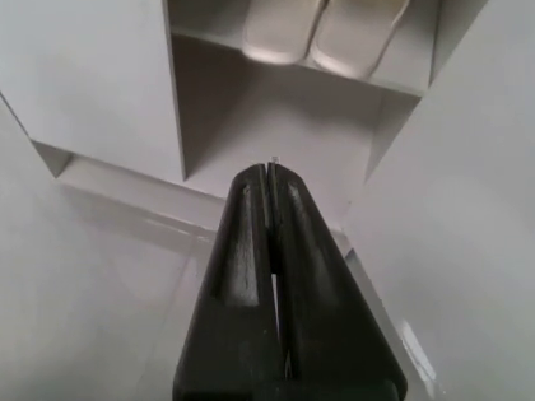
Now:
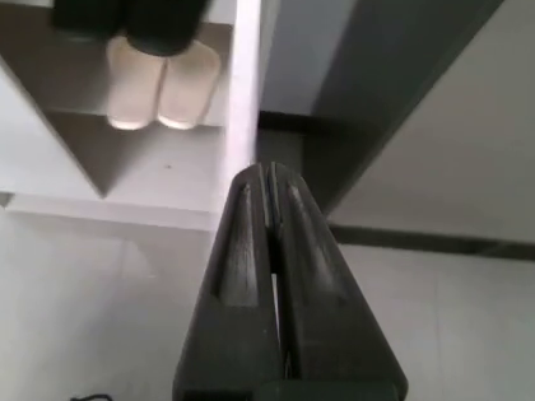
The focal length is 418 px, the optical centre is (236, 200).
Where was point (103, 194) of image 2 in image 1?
[186, 175]
